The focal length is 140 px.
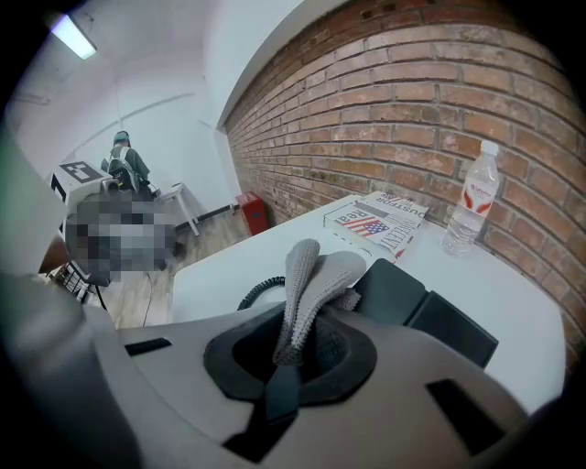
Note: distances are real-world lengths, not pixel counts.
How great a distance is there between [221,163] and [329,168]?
7.316 feet

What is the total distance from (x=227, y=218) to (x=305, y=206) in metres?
1.86

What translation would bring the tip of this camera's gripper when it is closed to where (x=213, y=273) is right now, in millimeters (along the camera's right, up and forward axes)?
(-151, -27, 139)

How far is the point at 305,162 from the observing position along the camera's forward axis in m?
0.66

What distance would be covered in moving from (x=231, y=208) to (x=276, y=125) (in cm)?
198.3

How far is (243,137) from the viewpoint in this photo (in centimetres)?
124.2

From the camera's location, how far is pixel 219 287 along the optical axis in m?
0.22

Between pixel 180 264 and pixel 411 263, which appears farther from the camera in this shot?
pixel 180 264

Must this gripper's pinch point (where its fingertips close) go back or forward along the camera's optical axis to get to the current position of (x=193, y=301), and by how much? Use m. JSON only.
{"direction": "forward", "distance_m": 0.088}

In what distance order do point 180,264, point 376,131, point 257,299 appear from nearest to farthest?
point 257,299, point 376,131, point 180,264

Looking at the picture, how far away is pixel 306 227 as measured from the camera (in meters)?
0.34

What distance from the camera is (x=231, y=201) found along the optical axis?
8.028 feet

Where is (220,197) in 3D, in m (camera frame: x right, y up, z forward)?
(-1.350, 0.652, 2.325)

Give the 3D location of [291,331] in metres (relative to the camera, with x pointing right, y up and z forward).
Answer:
(-0.001, -0.063, 0.079)

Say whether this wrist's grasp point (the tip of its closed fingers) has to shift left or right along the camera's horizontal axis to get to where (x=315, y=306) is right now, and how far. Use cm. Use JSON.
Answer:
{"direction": "right", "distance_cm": 2.1}

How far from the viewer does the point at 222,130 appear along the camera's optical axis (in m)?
1.78

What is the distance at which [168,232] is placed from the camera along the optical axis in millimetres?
1680

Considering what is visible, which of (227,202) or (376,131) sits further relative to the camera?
(227,202)

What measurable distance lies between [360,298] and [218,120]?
2.17m

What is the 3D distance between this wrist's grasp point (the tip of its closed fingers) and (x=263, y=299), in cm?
10.5

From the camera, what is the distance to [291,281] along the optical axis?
10.2cm

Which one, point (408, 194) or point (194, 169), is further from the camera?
point (194, 169)

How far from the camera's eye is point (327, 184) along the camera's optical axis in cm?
59.5

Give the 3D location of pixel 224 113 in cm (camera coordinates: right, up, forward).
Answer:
(-76.0, 132.0, 114.7)

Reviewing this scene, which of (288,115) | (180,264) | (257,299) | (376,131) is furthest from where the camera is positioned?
(180,264)

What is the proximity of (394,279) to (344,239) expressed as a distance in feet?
0.65

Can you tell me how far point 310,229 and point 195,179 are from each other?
100.00 inches
